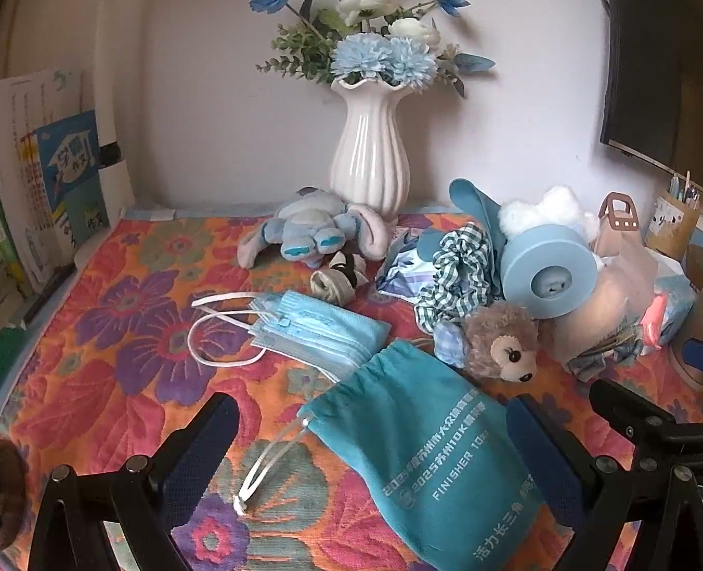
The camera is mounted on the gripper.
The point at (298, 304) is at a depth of 21.2 centimetres.
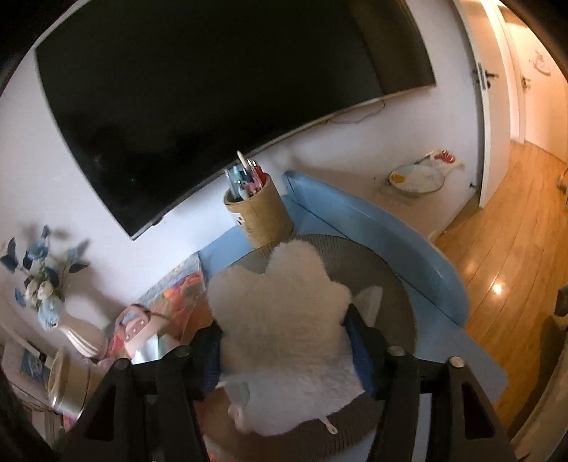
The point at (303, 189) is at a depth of 42.6 centimetres.
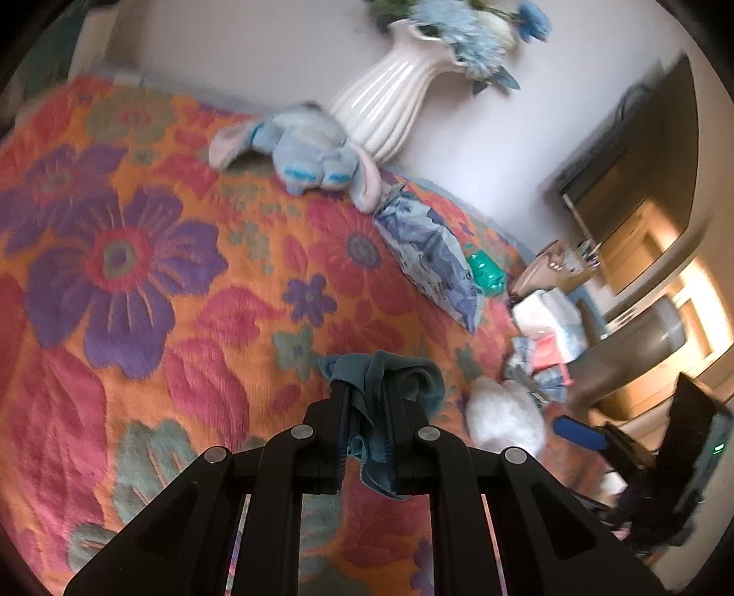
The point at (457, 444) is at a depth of 7.0 centimetres.
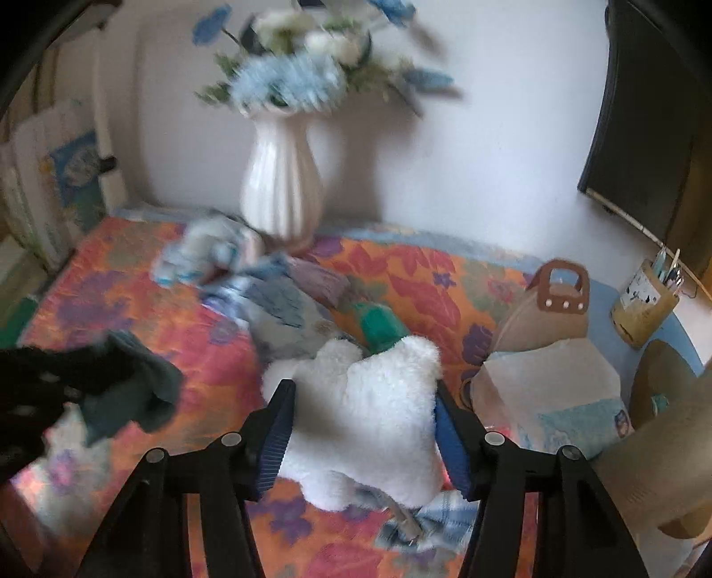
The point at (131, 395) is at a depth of 9.5 centimetres.
